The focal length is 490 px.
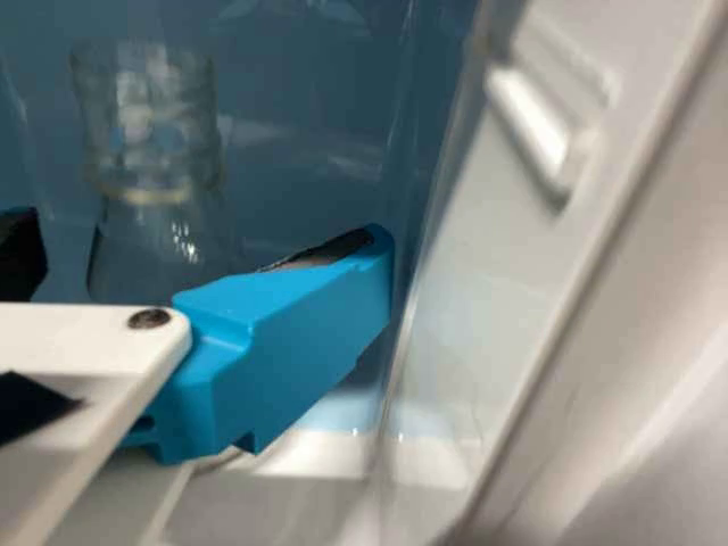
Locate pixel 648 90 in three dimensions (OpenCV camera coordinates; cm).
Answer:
(3.1, -2.0, 5.4)

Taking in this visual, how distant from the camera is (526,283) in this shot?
0.075m

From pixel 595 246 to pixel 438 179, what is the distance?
7.1 cm

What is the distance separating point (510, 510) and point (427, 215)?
7.4 cm

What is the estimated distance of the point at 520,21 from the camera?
0.287 feet

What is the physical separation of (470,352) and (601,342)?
0.099 feet

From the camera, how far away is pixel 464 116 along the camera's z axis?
0.362 ft

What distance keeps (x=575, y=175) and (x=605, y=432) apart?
3.8 centimetres

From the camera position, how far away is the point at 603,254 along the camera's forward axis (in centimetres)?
6.0

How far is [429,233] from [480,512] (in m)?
0.067

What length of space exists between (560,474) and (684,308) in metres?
0.034

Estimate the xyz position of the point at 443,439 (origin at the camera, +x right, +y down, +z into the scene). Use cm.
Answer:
(1.8, 3.5, 10.5)

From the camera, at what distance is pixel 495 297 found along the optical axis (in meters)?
0.085

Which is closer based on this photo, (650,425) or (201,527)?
(650,425)

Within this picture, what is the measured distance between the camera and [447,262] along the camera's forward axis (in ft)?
0.368

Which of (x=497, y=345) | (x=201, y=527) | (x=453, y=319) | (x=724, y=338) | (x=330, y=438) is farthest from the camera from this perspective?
(x=330, y=438)

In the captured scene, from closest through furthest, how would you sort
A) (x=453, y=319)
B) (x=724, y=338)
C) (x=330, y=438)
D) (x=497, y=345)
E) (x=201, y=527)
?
(x=724, y=338)
(x=497, y=345)
(x=453, y=319)
(x=201, y=527)
(x=330, y=438)

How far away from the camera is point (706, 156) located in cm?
5.2

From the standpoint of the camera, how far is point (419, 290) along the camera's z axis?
0.133m

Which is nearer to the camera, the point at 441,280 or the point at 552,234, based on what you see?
the point at 552,234

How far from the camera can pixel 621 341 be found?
0.065m

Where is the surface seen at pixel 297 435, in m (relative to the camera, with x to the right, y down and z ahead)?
(-0.025, 0.064, 0.198)
